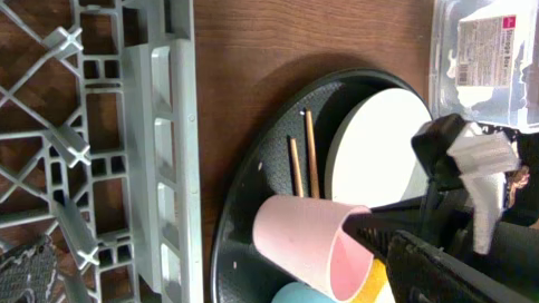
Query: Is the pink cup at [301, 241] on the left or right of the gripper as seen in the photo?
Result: right
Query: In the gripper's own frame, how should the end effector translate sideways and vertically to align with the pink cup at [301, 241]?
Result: right by 63 mm and down by 138 mm
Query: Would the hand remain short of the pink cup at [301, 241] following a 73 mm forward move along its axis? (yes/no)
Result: yes
